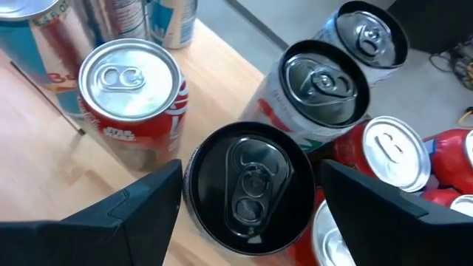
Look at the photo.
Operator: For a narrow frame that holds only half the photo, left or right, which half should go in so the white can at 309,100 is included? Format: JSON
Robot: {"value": "right"}
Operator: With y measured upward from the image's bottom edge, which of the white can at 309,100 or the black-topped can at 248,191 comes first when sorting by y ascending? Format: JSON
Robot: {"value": "the black-topped can"}
